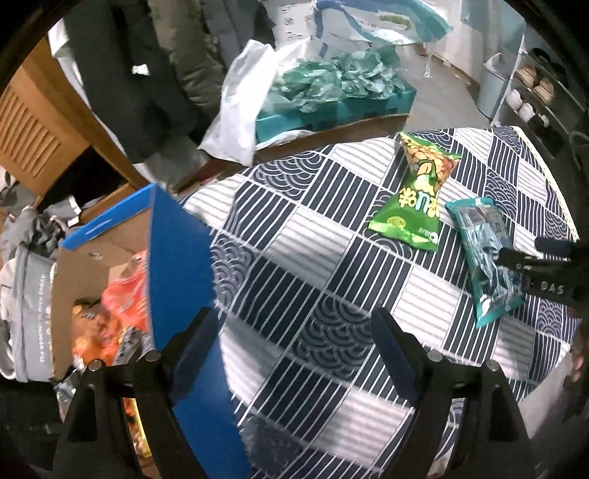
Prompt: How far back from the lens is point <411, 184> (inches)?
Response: 7.9 in

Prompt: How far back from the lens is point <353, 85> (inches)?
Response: 11.7 in

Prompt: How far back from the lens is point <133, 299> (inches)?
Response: 6.3 in

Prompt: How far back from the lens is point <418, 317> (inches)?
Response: 8.0 in

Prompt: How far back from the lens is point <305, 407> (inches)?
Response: 6.9 in

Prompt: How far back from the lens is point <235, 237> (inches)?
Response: 9.7 in

